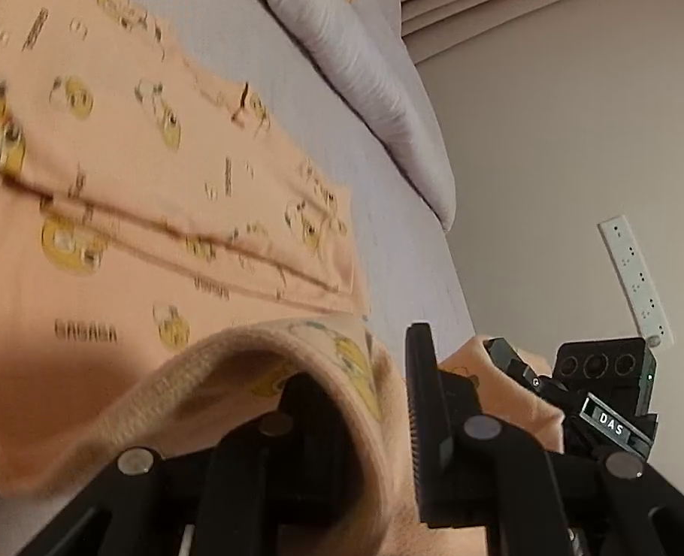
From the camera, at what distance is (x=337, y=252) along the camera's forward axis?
43.6cm

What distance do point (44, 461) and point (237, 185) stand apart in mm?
233

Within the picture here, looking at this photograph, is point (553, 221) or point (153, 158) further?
point (553, 221)

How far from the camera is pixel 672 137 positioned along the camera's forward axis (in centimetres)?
110.4

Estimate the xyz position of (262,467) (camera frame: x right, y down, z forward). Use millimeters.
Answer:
(-14, 34, 75)

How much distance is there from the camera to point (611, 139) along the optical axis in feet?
3.917

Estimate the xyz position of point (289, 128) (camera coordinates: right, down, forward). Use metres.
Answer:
(-0.059, -0.158, 0.471)

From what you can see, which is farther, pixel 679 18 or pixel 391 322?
pixel 679 18

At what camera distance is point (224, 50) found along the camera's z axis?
38.9cm

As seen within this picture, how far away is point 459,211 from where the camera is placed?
1.372 metres

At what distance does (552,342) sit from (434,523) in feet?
4.151

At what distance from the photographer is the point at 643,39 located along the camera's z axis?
117.0cm

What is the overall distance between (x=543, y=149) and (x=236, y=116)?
119.7 centimetres

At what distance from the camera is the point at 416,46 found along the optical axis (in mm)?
1386

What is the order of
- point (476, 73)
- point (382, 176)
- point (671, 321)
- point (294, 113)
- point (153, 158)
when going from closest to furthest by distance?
1. point (153, 158)
2. point (294, 113)
3. point (382, 176)
4. point (671, 321)
5. point (476, 73)

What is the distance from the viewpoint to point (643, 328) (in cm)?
108.1

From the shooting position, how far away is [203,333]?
10.36 inches

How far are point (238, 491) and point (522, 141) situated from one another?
145.8 cm

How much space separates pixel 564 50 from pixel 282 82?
1.276 m

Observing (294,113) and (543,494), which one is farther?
(294,113)

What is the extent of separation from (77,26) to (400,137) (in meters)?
0.632

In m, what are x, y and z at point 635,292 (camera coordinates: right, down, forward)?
(0.825, 0.065, 1.108)

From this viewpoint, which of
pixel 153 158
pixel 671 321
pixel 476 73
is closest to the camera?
pixel 153 158
